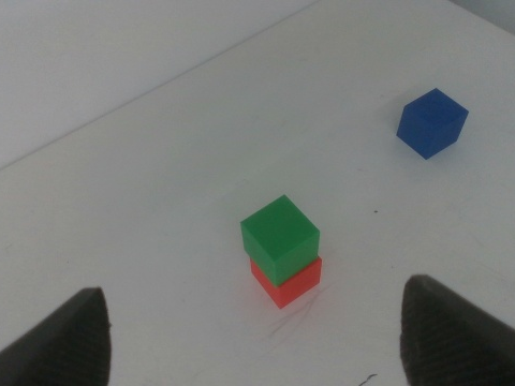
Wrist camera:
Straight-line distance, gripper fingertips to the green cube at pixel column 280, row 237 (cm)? about 29.2 cm
